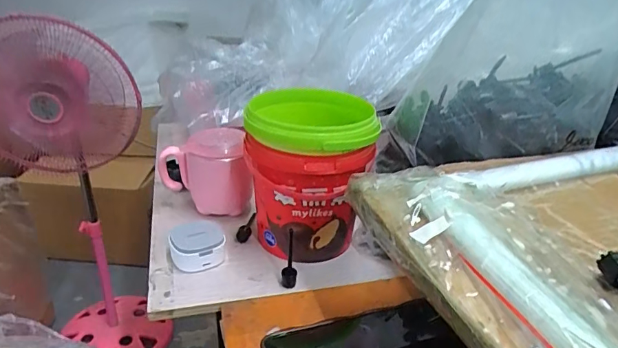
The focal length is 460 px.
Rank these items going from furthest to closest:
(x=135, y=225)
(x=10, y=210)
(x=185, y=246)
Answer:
(x=135, y=225) → (x=10, y=210) → (x=185, y=246)

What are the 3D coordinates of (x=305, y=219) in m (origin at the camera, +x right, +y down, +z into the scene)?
(-0.003, 0.045, 0.454)

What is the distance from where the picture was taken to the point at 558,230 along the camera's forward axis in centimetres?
29.7

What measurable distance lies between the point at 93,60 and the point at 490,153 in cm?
79.8

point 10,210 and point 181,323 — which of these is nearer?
point 10,210

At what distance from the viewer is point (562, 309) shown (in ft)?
0.692

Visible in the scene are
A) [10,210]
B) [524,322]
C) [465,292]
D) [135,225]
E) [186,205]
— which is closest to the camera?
[524,322]

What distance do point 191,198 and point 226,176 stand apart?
0.067 m

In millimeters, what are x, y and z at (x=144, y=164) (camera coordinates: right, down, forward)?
(-573, -35, 1593)

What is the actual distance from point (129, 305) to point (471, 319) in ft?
4.374

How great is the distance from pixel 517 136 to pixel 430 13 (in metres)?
0.221

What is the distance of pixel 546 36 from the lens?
51.8cm

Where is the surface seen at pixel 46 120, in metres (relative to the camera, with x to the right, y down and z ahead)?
(-0.522, -0.107, 0.910)

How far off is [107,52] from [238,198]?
0.506m

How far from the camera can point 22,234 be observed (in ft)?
3.728

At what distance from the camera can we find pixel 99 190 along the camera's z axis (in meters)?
1.370

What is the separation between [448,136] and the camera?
41.7 centimetres

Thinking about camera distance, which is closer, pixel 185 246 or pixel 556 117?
pixel 556 117

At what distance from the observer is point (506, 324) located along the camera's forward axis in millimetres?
220

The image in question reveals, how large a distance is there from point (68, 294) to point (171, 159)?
1063 millimetres

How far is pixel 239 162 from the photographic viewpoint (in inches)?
20.20

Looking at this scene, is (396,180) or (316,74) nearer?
(396,180)

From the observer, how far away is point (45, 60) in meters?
0.951
